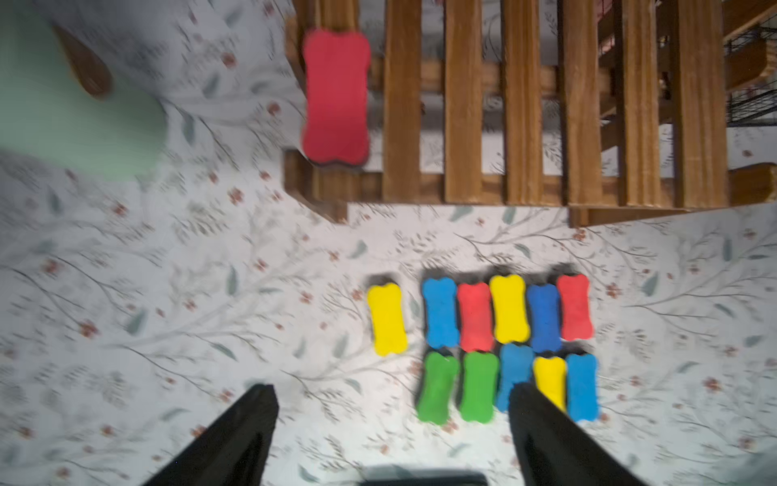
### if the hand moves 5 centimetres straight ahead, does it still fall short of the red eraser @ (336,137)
yes

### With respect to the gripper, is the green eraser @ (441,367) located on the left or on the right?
right

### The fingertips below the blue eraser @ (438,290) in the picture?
yes

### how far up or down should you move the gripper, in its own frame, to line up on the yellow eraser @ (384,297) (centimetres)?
down by 9.6 centimetres

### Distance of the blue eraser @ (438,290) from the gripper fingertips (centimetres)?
21.4 centimetres

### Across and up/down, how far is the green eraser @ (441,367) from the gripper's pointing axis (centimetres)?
right by 5.8 centimetres, down by 15.9 centimetres

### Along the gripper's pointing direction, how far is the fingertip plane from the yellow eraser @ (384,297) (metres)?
0.177 metres

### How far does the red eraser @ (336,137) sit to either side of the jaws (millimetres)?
left by 29 millimetres

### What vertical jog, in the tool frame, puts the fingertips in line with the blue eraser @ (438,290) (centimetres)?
down by 9.3 centimetres

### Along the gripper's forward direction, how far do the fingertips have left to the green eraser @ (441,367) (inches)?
5.7 inches

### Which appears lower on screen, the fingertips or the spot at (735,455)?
the spot at (735,455)

